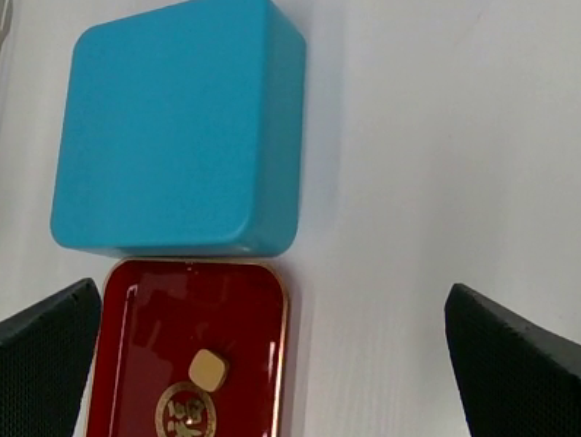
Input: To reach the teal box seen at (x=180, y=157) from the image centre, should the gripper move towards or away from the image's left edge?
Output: towards
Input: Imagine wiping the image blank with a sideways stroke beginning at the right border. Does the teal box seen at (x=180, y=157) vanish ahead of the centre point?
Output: no
